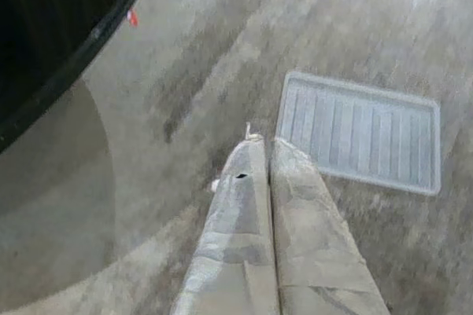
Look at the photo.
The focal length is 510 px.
Query: what length is the lid at <359, 133>
Result: 27.8 cm
Query: what is distance of the lid at <359, 133> to the camera
Result: 84.8 cm
